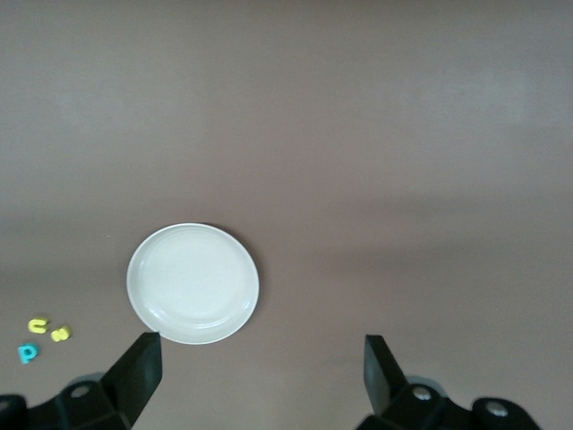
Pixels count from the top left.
In the photo, the beige plate at (193, 283) is found to the left of the gripper.
The gripper's remaining advance to be level with the beige plate at (193, 283) is 379 mm.
